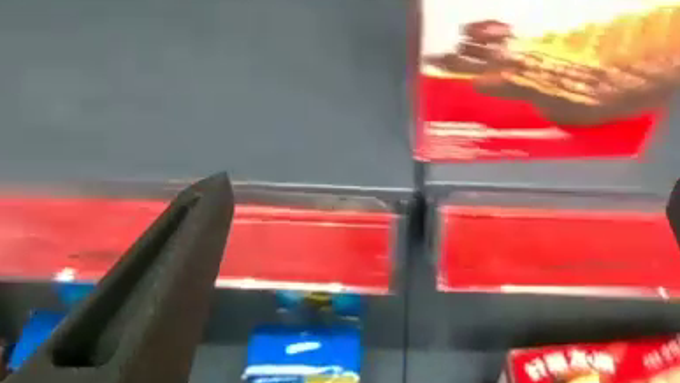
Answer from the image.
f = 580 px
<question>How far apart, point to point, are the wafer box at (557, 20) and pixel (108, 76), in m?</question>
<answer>Around 0.214 m</answer>
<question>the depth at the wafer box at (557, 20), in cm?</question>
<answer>Around 18.3 cm</answer>
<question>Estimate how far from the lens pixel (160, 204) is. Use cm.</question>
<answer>Around 25.0 cm</answer>
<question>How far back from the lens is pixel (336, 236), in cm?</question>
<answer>Around 24.3 cm</answer>
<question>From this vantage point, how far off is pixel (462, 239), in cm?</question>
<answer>Around 23.7 cm</answer>
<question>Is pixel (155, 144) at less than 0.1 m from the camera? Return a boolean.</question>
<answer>False</answer>
